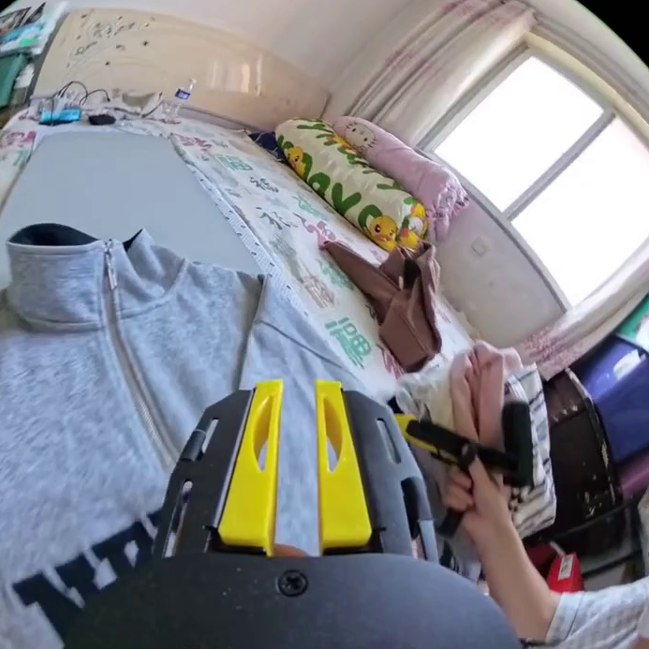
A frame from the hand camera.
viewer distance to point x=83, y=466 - 0.129 m.
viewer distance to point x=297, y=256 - 0.602 m.
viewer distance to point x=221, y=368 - 0.276 m.
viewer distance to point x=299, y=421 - 0.284 m.
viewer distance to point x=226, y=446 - 0.076 m.
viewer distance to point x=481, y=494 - 0.268 m.
